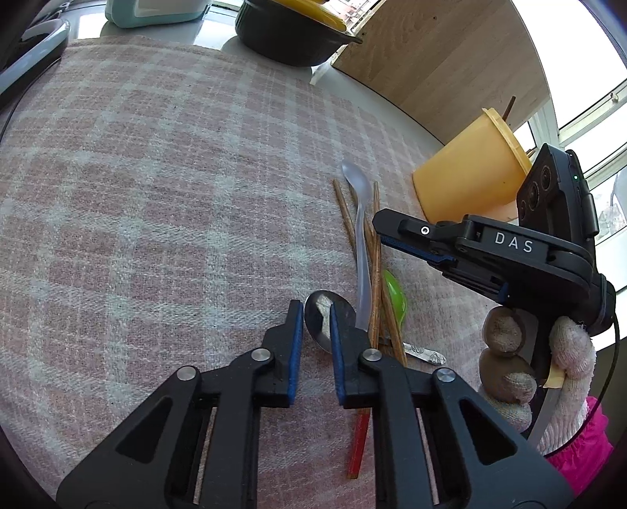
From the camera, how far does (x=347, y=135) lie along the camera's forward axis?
23.4cm

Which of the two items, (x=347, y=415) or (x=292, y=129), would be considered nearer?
(x=347, y=415)

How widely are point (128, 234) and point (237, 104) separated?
0.443 ft

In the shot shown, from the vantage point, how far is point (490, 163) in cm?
18.2

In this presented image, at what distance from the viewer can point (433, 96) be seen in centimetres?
39.4

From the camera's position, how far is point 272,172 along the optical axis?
0.519ft

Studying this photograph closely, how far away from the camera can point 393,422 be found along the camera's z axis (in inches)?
1.80

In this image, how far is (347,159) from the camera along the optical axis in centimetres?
21.4

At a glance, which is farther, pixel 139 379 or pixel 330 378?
pixel 330 378

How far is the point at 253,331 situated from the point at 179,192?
0.084 meters

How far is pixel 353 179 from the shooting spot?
0.201m

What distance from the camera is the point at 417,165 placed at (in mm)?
317

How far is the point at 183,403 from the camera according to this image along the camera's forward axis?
4.9cm

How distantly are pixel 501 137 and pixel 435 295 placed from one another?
0.571ft

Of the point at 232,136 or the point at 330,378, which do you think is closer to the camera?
the point at 330,378

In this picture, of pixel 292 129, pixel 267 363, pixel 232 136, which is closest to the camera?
pixel 267 363

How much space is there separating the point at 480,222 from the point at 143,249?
0.544 ft

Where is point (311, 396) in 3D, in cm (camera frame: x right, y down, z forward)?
(-0.1, 8.0, 11.2)

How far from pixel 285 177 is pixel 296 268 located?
0.217 feet

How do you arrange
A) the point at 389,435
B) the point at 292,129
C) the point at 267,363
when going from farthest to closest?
the point at 292,129, the point at 267,363, the point at 389,435

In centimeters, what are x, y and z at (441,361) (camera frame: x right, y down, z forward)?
(11.7, 10.5, 18.2)

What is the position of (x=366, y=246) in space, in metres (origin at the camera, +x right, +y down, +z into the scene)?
(0.039, -0.001, 0.176)

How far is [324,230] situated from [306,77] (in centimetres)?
22.7
